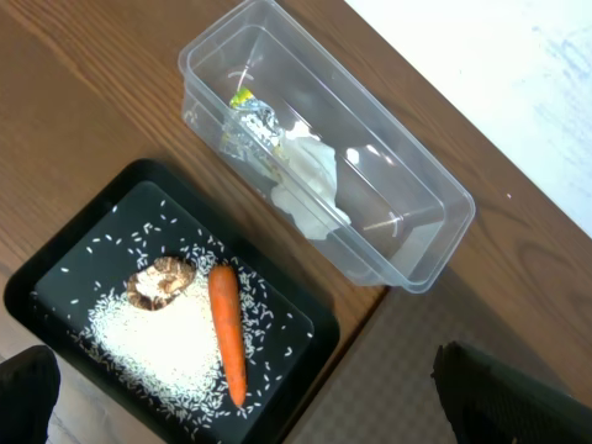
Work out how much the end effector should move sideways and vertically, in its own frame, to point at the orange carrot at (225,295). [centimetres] Move the gripper 2.3cm left and 16.2cm down.
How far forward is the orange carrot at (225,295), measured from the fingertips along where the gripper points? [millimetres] 247mm more.
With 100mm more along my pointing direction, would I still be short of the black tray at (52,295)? Yes
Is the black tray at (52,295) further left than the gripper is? Yes
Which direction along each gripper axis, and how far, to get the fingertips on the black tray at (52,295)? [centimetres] Move 18.2cm left, 15.2cm down and 23.2cm forward.
